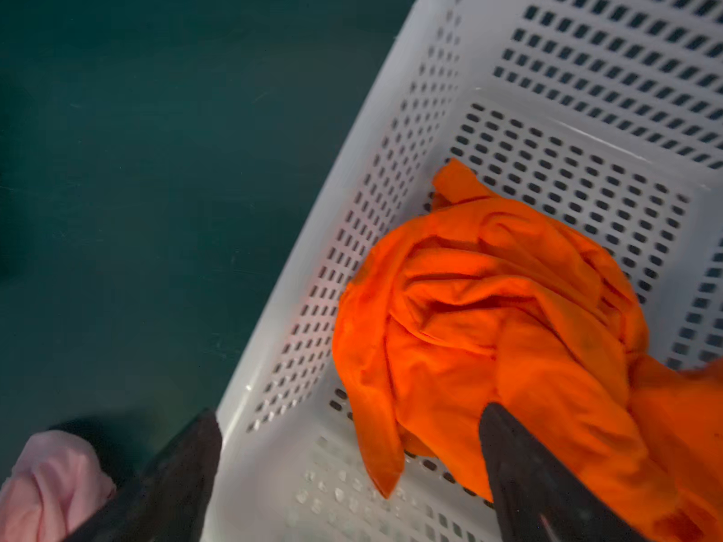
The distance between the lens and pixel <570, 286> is 20.9 cm.
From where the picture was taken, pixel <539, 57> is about 20.6 cm away.
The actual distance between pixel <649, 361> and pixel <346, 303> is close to 19.4 cm.
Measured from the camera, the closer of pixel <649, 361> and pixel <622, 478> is pixel <622, 478>.
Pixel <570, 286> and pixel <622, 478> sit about 9.9 cm from each other.
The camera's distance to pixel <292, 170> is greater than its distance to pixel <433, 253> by 4.9 cm.
